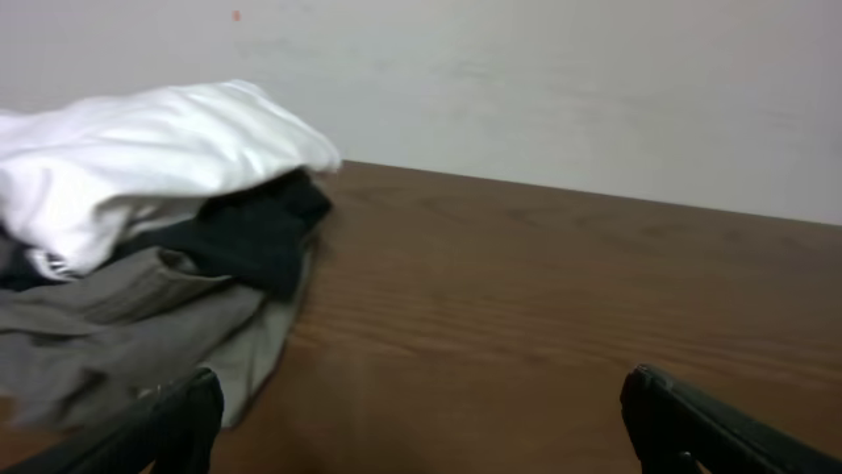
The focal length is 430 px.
fingertip approach offset of the grey garment at (121, 331):
4.0 in.
required lateral move for the grey garment at (121, 331):
Left.
